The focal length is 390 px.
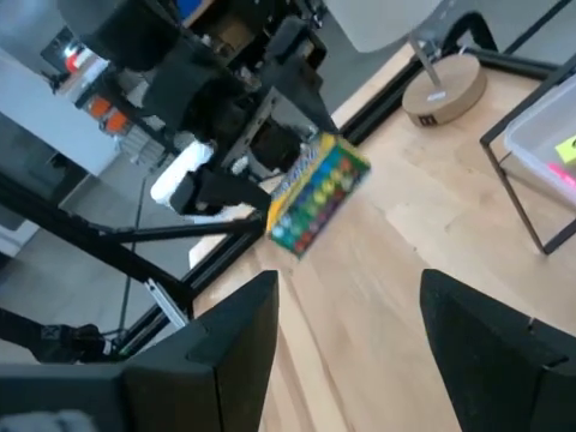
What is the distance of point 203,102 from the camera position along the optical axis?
0.289 metres

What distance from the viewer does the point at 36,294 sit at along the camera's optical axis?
16.349 feet

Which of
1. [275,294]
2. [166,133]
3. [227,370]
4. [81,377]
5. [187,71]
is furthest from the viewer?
[166,133]

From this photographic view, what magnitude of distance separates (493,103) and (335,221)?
312 millimetres

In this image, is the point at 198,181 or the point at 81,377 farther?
the point at 198,181

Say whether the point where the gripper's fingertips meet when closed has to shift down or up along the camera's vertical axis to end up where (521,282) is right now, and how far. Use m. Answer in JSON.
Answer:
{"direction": "down", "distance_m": 0.052}

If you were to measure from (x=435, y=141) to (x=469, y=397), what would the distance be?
601mm

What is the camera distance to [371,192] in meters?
0.654

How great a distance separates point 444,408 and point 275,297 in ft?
1.207

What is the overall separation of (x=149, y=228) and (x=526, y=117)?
646 mm

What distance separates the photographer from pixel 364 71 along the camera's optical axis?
284.8 cm

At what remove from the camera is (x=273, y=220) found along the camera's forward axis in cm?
24.7

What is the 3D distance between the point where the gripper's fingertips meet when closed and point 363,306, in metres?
0.438

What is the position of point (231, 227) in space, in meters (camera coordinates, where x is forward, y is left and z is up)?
(0.784, 0.112, -0.023)

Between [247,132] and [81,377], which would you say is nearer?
[81,377]

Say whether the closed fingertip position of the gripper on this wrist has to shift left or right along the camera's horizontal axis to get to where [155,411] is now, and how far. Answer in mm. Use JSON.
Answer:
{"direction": "left", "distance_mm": 31}

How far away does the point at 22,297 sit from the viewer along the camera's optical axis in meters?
5.343

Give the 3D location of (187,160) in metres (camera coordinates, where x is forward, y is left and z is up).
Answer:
(2.322, 0.585, 0.328)

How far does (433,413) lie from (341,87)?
2847mm

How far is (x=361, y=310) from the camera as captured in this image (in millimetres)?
522

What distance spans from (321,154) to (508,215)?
32.9 cm

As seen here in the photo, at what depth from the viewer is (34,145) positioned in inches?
209.05

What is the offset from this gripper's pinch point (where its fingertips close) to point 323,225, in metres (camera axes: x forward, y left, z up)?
(0.123, -0.004, 0.014)

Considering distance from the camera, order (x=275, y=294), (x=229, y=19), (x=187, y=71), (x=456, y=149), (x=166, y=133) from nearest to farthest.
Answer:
1. (x=275, y=294)
2. (x=187, y=71)
3. (x=456, y=149)
4. (x=166, y=133)
5. (x=229, y=19)

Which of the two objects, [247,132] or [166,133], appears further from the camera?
[166,133]

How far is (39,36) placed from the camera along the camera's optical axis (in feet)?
15.618

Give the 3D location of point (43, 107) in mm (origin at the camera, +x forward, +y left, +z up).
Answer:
(5153, 3134, 1398)
